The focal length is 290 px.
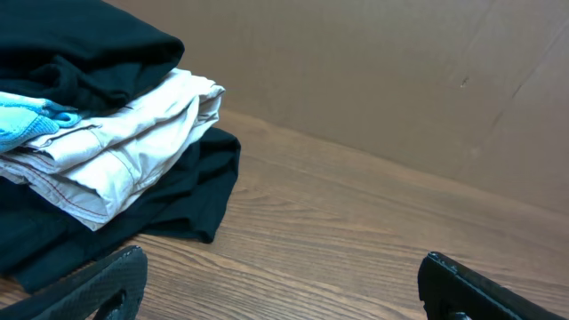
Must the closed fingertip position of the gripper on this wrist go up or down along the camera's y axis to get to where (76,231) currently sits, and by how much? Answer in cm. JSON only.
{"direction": "down", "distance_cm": 2.5}

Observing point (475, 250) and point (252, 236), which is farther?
point (475, 250)

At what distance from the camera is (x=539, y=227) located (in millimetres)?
570

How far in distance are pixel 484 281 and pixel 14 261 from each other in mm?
286

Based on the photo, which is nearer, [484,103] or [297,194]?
[297,194]

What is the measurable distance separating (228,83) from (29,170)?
43.3 centimetres

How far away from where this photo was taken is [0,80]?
0.618 ft

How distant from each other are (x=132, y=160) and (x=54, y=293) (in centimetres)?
20.6

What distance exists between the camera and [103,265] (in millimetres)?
75

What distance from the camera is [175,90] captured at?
324 mm

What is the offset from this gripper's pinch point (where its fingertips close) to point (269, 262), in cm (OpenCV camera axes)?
(-1.7, 7.5, 21.2)

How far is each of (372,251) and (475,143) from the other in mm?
399

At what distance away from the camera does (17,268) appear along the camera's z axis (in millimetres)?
214

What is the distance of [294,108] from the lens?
606 millimetres

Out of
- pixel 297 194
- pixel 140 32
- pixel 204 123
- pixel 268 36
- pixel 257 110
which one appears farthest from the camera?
pixel 257 110

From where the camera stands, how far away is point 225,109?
0.613m

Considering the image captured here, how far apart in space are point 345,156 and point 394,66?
196mm

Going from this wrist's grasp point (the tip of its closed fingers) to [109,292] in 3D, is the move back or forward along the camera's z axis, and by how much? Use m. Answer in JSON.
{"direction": "back", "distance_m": 0.019}

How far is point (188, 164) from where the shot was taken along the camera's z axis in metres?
0.335

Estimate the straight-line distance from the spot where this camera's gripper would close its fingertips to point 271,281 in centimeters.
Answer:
21.2

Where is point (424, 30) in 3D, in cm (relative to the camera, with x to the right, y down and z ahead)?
(24.7, -23.4, 51.3)

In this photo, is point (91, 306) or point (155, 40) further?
point (155, 40)

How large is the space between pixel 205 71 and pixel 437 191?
526 millimetres

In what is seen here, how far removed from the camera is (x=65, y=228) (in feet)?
0.751

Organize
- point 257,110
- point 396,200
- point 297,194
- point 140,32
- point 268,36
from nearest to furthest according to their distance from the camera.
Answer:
point 140,32
point 297,194
point 396,200
point 268,36
point 257,110

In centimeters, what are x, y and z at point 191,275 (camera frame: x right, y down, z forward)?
(-8.9, 10.7, 26.9)

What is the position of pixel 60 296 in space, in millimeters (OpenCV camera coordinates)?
(-48, 29, 61)
